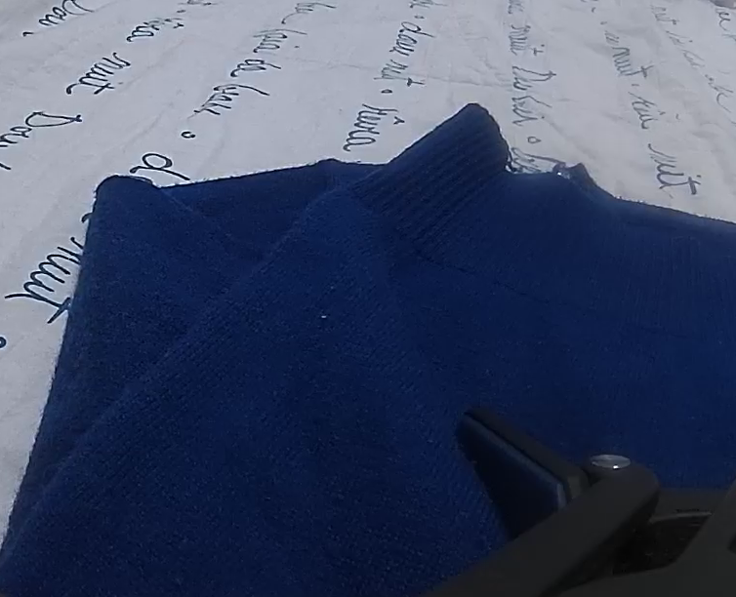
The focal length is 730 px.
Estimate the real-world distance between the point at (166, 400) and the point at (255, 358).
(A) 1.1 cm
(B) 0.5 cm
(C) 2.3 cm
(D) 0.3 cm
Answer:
(C)
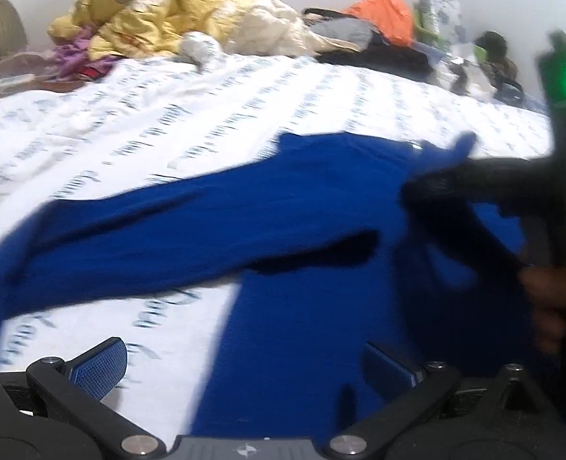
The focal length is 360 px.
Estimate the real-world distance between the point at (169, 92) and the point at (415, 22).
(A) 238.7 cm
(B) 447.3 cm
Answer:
(A)
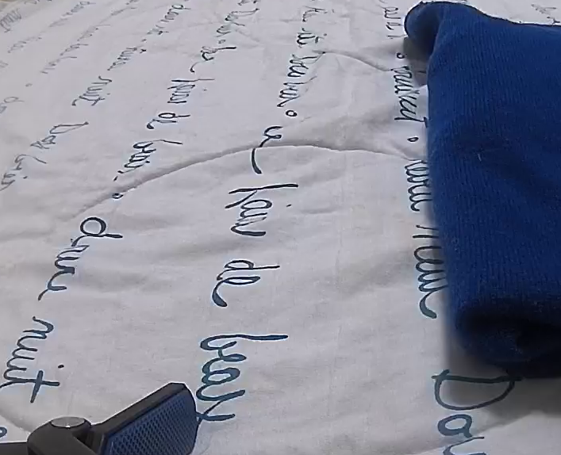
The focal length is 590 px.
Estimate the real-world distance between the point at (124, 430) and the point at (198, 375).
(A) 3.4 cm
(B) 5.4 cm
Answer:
(B)
